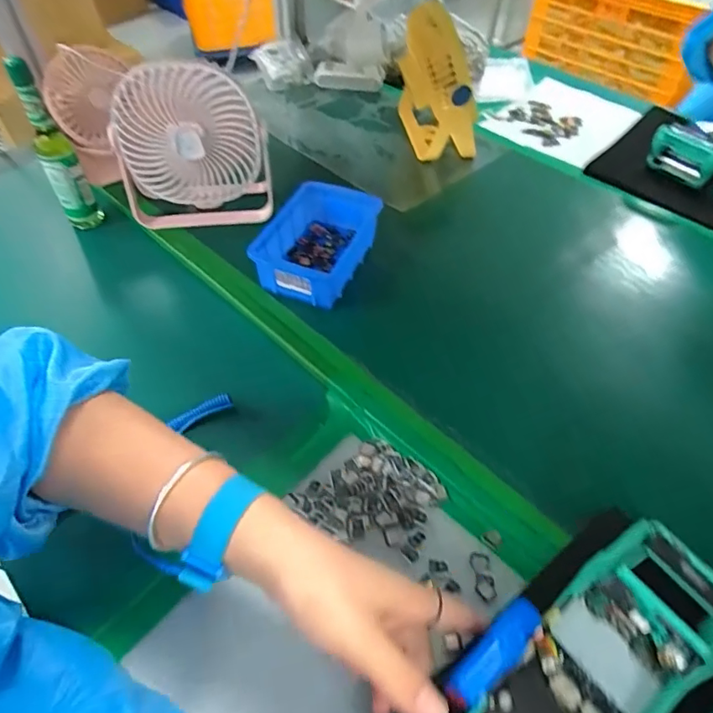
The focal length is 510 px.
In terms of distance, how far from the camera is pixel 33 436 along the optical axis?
0.278 m

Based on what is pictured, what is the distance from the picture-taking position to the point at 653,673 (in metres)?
0.316

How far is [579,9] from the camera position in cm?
178.2

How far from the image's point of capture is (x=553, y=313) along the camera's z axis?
0.763 meters

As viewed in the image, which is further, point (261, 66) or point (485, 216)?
point (261, 66)

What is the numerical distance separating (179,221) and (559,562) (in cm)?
53.2

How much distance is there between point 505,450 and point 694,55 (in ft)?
2.236

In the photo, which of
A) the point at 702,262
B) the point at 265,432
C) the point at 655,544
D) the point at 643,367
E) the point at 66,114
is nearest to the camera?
the point at 655,544

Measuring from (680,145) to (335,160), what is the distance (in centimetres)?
45.3

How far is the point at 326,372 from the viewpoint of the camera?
19.70 inches

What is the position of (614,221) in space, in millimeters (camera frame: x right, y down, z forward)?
(342, -178, 672)

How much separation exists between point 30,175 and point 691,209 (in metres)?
0.895

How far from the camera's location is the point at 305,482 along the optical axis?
42.4 centimetres

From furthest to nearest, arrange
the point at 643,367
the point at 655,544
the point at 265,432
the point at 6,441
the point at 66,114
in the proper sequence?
the point at 643,367, the point at 66,114, the point at 265,432, the point at 655,544, the point at 6,441

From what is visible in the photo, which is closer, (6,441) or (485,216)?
(6,441)

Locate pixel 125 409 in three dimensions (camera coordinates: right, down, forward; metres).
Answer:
(-0.145, 0.033, 0.318)

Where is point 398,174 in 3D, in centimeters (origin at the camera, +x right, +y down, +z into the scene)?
(5.7, -25.3, 70.3)

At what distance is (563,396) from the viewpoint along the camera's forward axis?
2.709ft

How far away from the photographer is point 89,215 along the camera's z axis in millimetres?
601

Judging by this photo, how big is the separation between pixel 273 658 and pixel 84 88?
2.088ft

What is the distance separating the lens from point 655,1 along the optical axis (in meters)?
1.632

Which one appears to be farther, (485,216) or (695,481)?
(695,481)

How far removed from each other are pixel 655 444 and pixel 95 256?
859 millimetres
